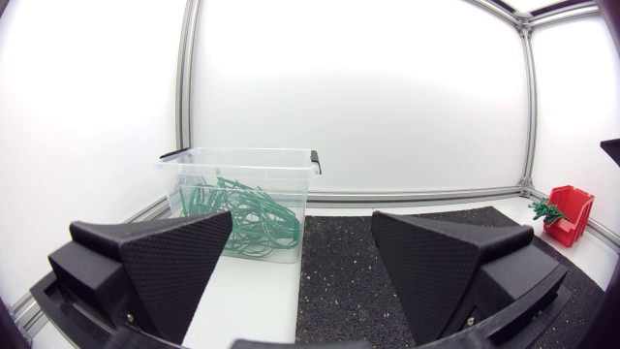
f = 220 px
Please tell me whether the spot at pixel [199, 235] or the spot at pixel [387, 55] is farther from the camera. Reply in plain English. My answer is the spot at pixel [387, 55].
Camera-to-bin at [237, 153] range? Reply in plain English. Its depth is about 479mm.
Tell me the distance from the viewpoint to the spot at pixel [380, 153]. Reply in plain English. The camera is 620mm from the spot at pixel [380, 153].
What is the distance between the camera and the spot at pixel [241, 94]? Reply in plain English. I'd say 606mm.
How far away does the spot at pixel [460, 40] sit from the point where this was shot? Reply in plain English. It's about 528mm away.
